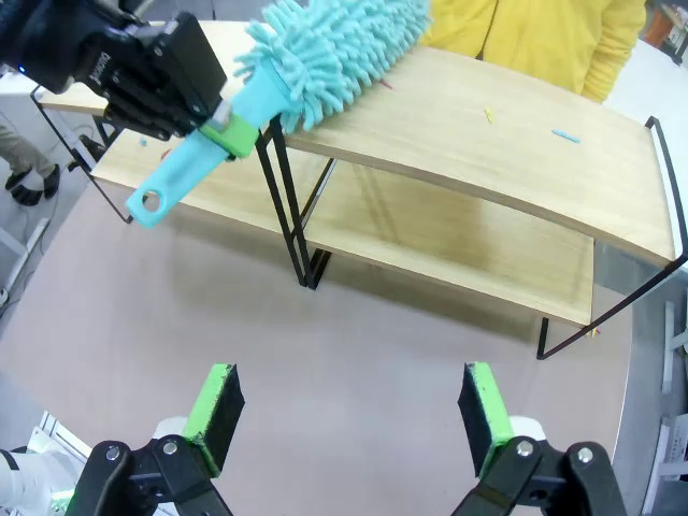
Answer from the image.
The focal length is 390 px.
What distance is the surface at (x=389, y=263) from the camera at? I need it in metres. 0.473 m.
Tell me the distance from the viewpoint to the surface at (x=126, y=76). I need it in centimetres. 17.8 cm.
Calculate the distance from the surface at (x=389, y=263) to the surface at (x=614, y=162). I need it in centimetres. 28.7 cm.
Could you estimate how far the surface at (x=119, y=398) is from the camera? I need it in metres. 0.556 m.
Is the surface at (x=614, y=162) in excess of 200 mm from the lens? Yes.
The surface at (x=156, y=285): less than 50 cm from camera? No.
